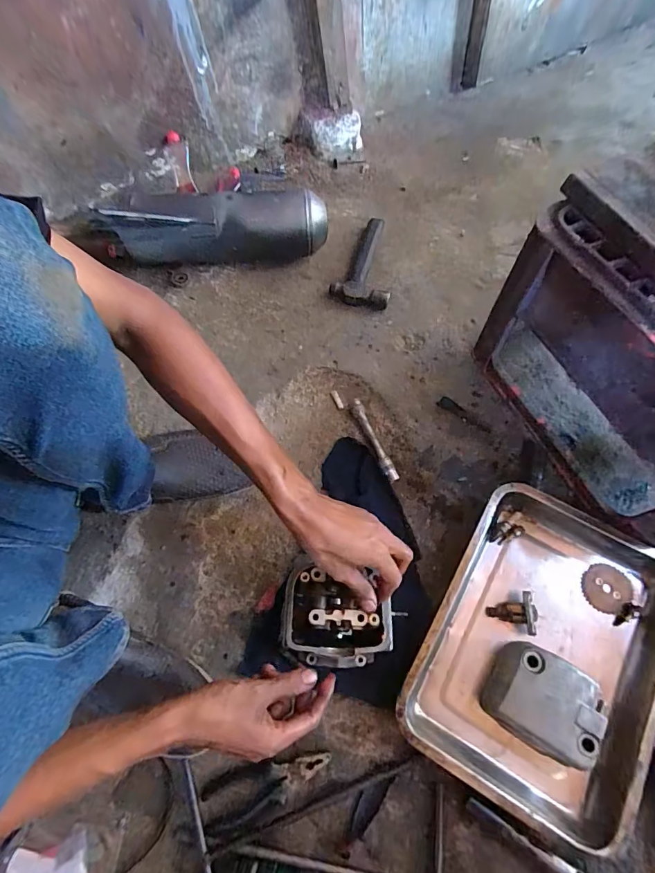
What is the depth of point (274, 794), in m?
0.49
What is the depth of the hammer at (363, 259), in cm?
79.2
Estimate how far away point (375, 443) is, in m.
0.66
